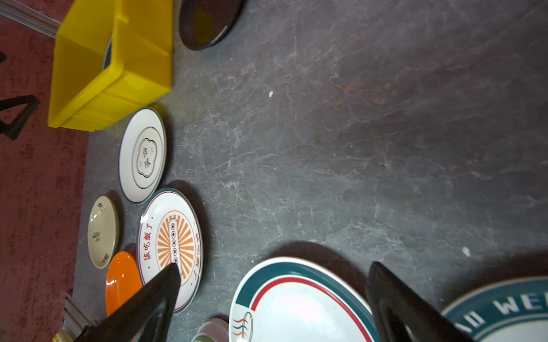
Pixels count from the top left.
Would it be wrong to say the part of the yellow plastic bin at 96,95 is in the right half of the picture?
yes
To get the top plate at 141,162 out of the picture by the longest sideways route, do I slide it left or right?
right
